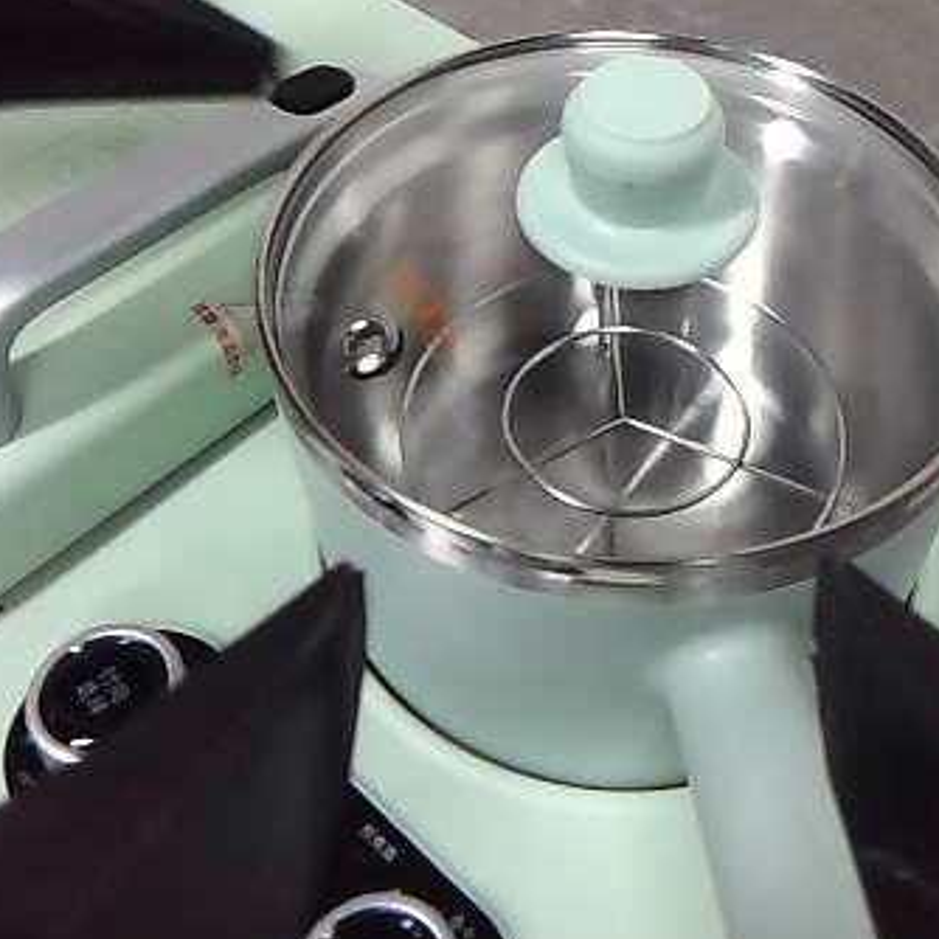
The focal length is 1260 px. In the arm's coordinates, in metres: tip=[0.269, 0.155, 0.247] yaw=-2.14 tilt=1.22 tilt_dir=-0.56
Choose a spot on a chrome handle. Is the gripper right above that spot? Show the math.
Chrome handle: pixel (88, 226)
Where the gripper would land: below the image
Gap right in the image ≈ -0.118 m
Gap up in the image ≈ 0.161 m
Image right, in the arm's axes = (cos(yaw), sin(yaw)) = (cos(-2.14), sin(-2.14)) = (-0.539, -0.842)
Image up, in the arm's axes = (-sin(yaw), cos(yaw)) = (0.842, -0.539)
Move = gap right × image right + gap up × image up = -0.118 × (-0.539, -0.842) + 0.161 × (0.842, -0.539) = (0.199, 0.013) m
Target = tip + move = (0.269, 0.155) + (0.199, 0.013) = (0.468, 0.168) m
Length of the move = √(0.199² + 0.013²) = 0.199 m
Lined up (within 0.02 m)? 0.199 ≥ 0.02, so no
